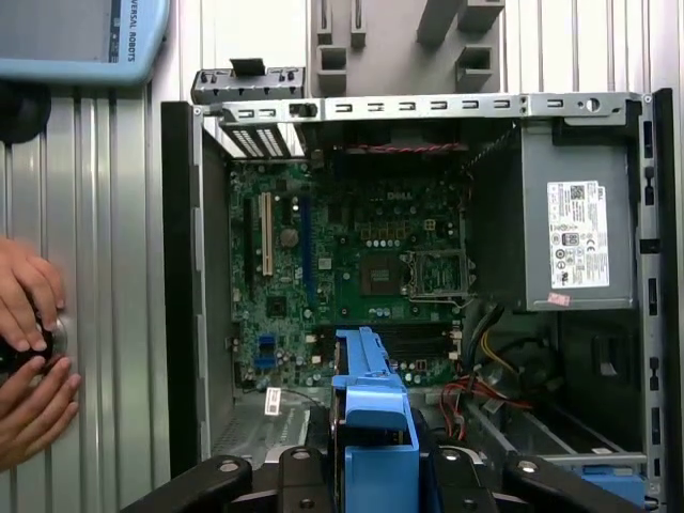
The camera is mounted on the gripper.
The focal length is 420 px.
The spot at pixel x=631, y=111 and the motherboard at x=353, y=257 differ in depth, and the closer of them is the spot at pixel x=631, y=111.
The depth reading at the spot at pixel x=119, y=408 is 469 millimetres.
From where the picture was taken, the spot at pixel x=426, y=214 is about 446 millimetres away.
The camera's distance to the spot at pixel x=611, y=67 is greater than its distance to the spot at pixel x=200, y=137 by 170 millimetres.
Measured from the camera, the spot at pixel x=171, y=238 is 293 millimetres away.
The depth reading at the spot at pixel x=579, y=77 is 469 millimetres.
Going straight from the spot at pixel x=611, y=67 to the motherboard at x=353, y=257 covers 361 millimetres.
